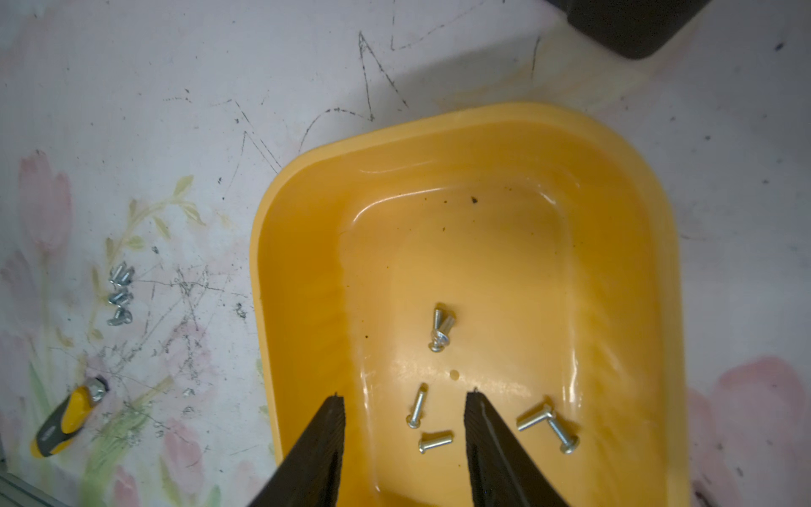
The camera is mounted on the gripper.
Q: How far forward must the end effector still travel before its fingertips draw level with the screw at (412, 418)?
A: Approx. 5.6 centimetres.
